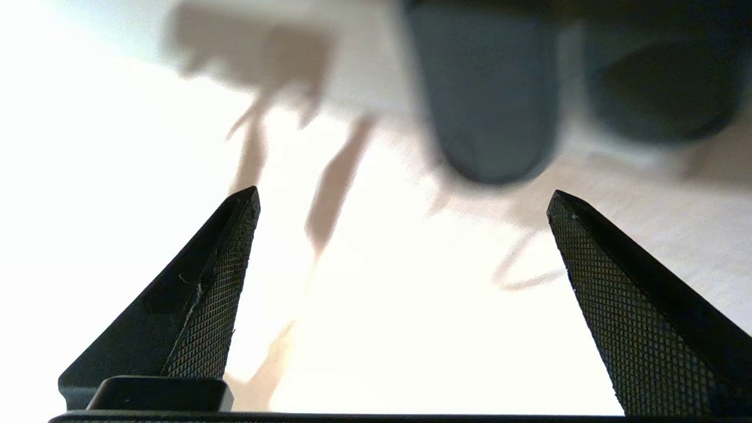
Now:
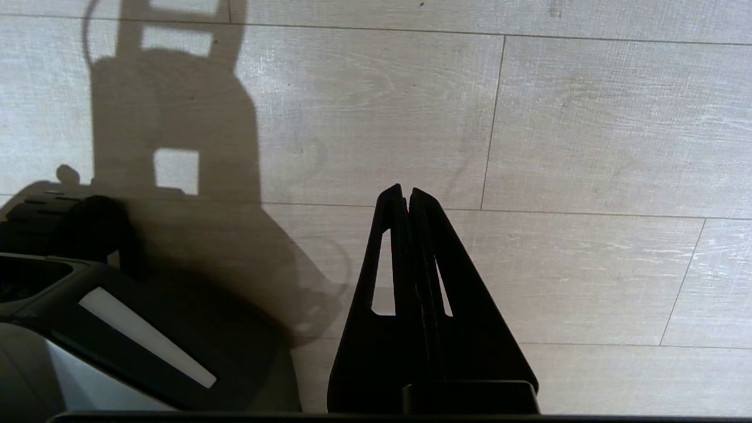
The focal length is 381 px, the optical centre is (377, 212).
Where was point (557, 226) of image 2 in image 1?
out of view
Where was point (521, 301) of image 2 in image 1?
out of view
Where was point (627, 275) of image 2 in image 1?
out of view
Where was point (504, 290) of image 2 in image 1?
out of view
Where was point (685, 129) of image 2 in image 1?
out of view
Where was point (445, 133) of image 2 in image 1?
out of view
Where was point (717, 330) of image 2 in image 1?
out of view
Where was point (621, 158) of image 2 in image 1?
out of view
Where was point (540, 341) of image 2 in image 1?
out of view
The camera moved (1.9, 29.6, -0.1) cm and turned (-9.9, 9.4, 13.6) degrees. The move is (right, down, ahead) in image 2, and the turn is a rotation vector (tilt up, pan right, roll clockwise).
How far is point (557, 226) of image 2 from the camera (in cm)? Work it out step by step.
Same point in image 1: out of view, so can't triangulate
Depth by eye ≈ 47.1 cm
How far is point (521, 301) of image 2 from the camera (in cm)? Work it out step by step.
Same point in image 1: out of view, so can't triangulate
Depth by eye ≈ 50.9 cm
